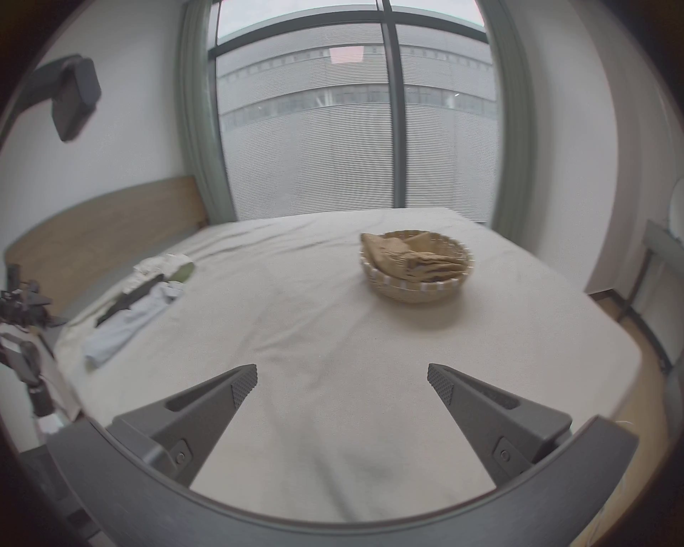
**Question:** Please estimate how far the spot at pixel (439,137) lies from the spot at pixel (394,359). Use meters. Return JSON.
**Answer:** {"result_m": 1.500}

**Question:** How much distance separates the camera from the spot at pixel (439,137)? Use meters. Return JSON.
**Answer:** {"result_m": 1.047}

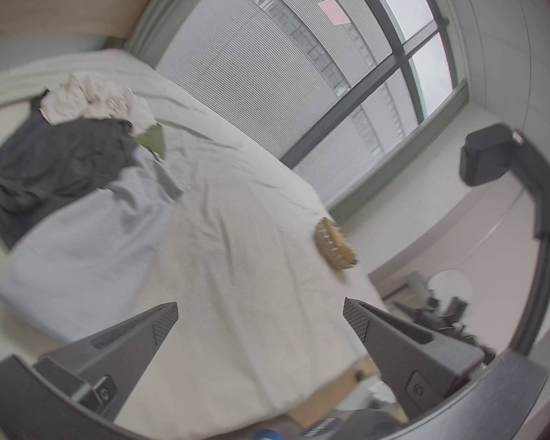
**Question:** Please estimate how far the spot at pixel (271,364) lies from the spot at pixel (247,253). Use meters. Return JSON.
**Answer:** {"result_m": 0.243}

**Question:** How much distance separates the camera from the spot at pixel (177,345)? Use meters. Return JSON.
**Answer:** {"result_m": 0.182}

